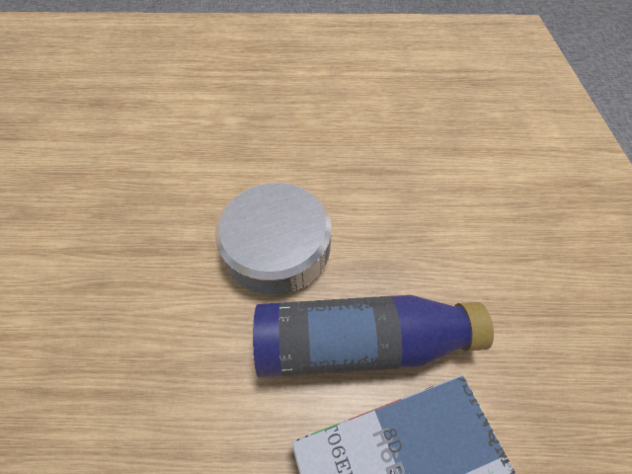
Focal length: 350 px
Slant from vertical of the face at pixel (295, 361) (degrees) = 36
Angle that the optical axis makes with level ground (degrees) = 58
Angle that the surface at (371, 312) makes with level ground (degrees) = 16
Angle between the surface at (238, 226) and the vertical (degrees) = 90
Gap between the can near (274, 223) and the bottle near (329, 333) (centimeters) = 1.5
